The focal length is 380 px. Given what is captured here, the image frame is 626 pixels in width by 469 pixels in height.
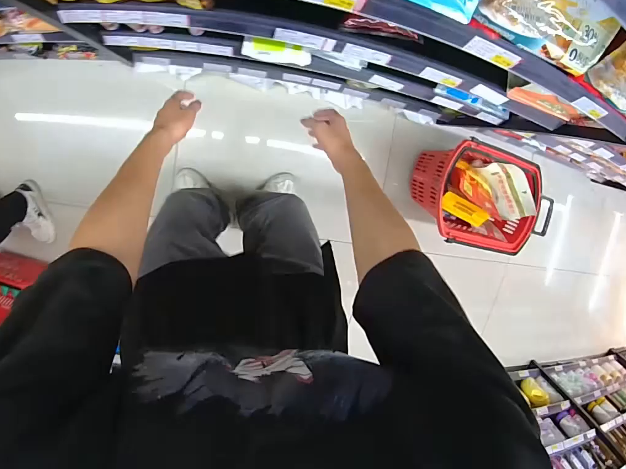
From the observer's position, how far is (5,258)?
112.4 cm

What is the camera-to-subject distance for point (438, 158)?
1.220 m

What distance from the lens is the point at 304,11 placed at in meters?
0.569

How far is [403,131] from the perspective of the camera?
135.7cm

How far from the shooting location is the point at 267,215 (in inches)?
33.32

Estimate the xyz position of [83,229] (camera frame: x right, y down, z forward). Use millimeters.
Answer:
(-234, -4, 339)

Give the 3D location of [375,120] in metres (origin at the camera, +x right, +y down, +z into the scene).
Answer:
(0.239, -0.405, 1.321)

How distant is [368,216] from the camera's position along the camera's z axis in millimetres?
501

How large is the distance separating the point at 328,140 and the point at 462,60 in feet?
1.141

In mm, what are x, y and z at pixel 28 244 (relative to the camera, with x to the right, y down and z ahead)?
(-1037, 48, 1112)

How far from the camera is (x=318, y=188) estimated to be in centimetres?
133.6

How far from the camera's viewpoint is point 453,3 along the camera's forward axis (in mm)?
364

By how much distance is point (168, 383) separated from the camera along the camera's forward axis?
0.261 m

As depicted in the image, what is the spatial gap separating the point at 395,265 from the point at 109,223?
1.020 feet
